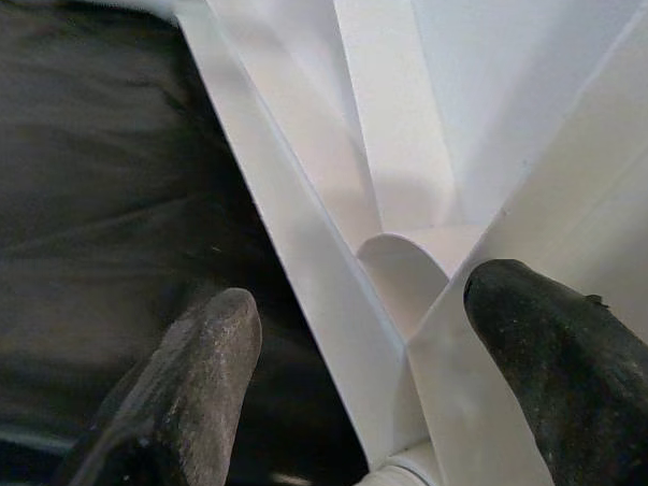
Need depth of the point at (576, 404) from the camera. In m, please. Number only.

0.07

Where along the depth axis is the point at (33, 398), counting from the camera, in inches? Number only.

7

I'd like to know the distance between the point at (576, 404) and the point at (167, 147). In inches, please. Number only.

12

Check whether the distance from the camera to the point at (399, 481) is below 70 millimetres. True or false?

false

